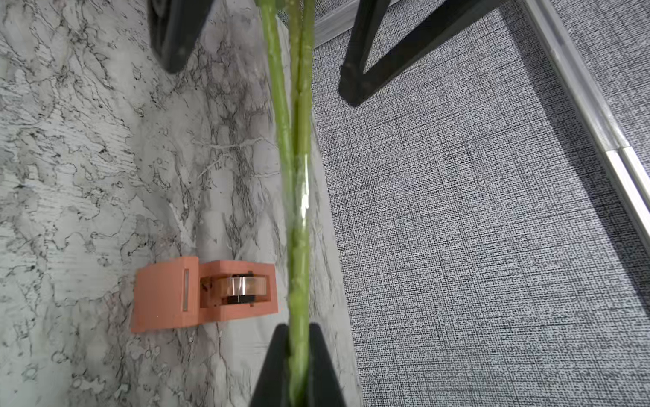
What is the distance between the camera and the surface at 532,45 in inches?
22.8 inches
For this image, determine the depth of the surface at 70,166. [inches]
7.5 inches
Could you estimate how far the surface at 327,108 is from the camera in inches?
28.8 inches
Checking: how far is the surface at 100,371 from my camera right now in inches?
7.3 inches
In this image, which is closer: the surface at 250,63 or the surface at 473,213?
The surface at 250,63
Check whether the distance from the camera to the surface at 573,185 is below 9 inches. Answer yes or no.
No
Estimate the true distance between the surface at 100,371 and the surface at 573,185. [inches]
25.8 inches
